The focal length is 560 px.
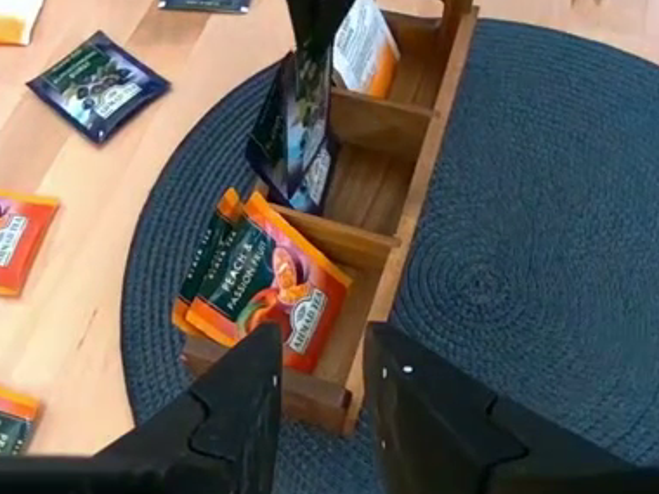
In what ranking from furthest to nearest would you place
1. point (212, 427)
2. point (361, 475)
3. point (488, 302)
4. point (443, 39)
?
point (443, 39)
point (488, 302)
point (361, 475)
point (212, 427)

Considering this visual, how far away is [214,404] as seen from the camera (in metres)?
0.069

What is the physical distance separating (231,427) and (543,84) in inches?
13.98

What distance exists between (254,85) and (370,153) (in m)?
0.096

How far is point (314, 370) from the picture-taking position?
27.1 cm

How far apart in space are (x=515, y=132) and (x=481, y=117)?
0.022 m

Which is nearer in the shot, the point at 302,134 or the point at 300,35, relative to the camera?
the point at 300,35

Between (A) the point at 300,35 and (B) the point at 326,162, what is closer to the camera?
(A) the point at 300,35

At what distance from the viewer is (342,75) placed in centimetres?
30.2

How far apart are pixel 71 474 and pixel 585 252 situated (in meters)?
0.321

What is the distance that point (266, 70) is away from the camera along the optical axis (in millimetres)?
371

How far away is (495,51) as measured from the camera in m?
0.377

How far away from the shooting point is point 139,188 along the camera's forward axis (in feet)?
1.082

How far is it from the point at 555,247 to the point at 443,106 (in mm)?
98

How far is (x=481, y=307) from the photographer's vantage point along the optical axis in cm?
30.0

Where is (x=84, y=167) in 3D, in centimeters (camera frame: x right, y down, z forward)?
(-15.3, -5.0, 33.5)

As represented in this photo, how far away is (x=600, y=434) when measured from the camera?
27.4cm

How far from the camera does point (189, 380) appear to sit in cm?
27.9

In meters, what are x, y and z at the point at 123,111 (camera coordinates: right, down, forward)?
(-0.132, -0.087, 0.349)

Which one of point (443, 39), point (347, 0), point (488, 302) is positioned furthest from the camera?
point (443, 39)

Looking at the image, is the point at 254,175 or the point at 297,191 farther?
the point at 254,175

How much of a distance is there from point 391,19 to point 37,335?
0.278m

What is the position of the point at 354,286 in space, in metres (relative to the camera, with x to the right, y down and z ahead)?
(0.012, 0.021, 0.291)
